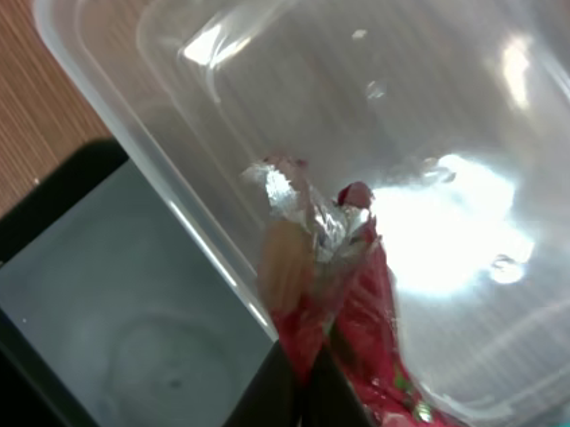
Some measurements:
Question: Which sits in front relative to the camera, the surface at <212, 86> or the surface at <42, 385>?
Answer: The surface at <212, 86>.

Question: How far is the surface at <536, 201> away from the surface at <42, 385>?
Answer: 12.9 in.

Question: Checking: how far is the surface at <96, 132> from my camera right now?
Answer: 10.4 in.

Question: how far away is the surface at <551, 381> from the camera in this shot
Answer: 9.8 in.

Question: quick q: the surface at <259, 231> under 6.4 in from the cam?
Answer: No.

